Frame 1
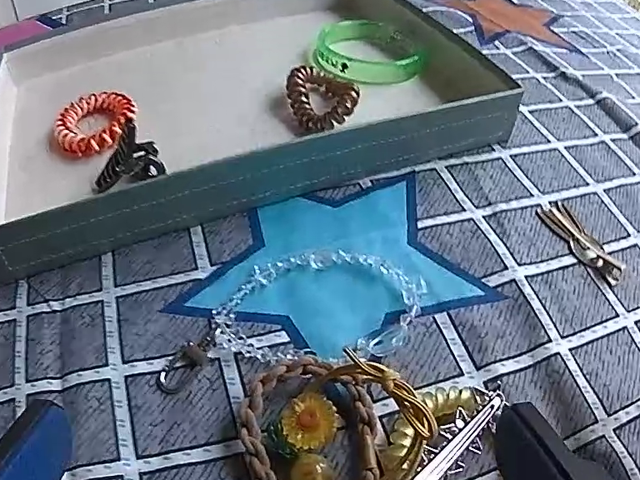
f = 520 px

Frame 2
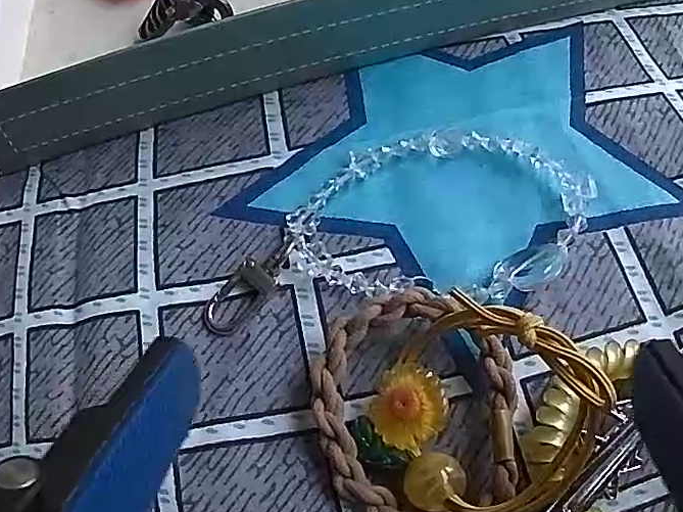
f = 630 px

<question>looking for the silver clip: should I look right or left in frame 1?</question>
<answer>left</answer>
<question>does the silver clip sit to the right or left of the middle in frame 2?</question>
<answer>right</answer>
